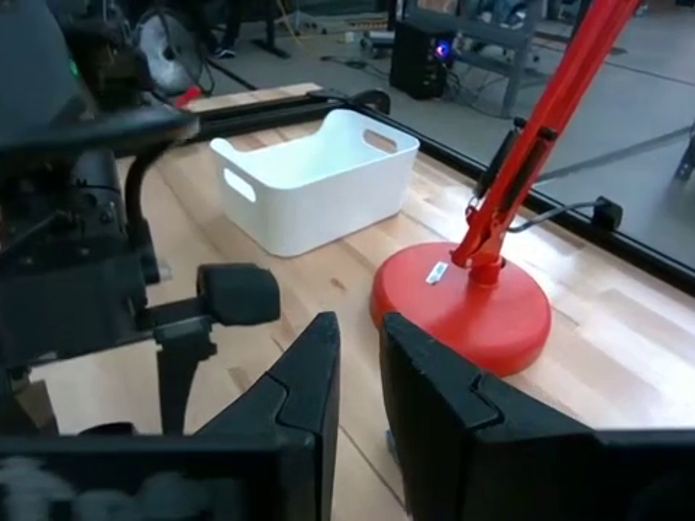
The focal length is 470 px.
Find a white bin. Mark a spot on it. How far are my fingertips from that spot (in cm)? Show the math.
Where the fingertips would meet: at (368, 338), depth ≈ 10.9 cm
White bin: at (314, 187), depth ≈ 43.0 cm
Ahead = object depth − fingertip depth = 43.0 − 10.9 = 32.1 cm
Right of the fingertips ≈ -1.8 cm
Down from the fingertips ≈ -8.2 cm
Straight-line distance = √(ahead² + right² + down²) = √(32.1² + (-1.8)² + (-8.2)²) = 33.2 cm
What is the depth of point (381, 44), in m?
4.511
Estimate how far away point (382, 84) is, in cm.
375.1
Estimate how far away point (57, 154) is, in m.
0.142
